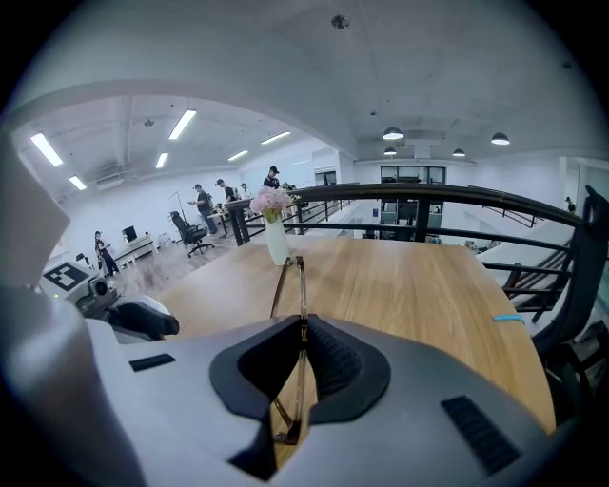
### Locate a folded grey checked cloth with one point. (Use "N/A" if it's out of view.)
N/A

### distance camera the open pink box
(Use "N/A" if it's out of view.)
N/A

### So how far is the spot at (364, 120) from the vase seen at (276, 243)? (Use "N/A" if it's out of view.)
4.79 m

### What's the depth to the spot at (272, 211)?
0.46 m

